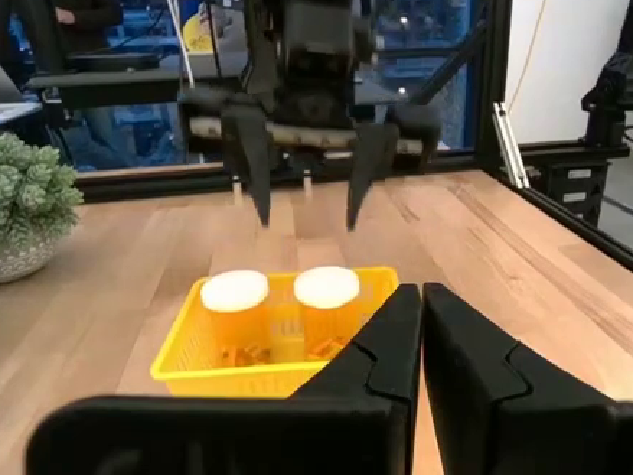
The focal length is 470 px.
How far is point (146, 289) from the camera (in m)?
0.454
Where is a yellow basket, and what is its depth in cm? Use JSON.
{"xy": [244, 383], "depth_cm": 26.0}
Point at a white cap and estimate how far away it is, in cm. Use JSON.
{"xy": [234, 292], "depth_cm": 31.7}
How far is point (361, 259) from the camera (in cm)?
50.7
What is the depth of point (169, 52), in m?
1.110
